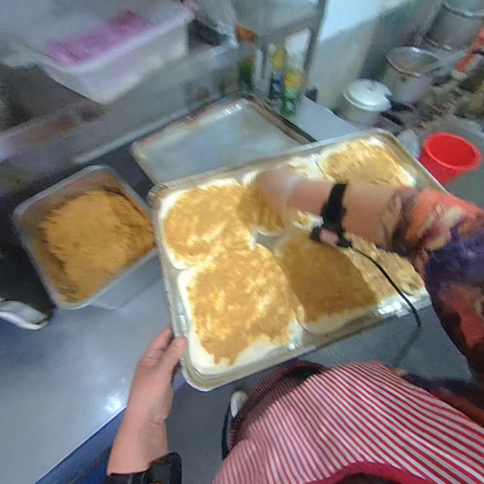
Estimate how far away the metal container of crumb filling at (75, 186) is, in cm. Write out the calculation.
Opposite edges: (58, 182), (124, 304)
Actual size ≈ 36.4 cm
Apparent size = √((124 - 58)² + (304 - 182)²) = 139 px
Focal length ≈ 220 px
Distance = focal length × actual size / apparent size = 220 × 36.4 / 139 = 57.6 cm
